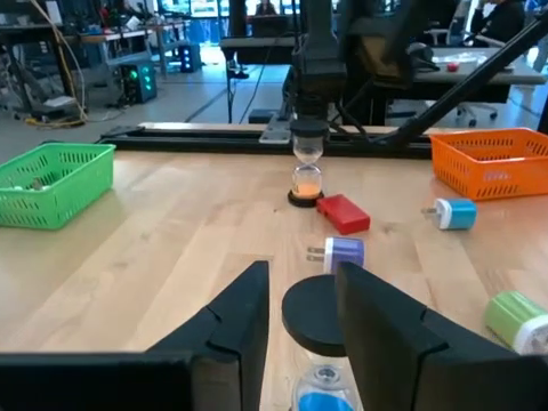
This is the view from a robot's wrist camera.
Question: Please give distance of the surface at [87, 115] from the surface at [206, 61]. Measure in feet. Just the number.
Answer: 6.9

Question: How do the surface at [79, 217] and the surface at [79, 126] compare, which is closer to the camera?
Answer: surface at [79, 217]

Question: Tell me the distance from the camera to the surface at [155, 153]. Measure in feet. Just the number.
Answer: 2.1

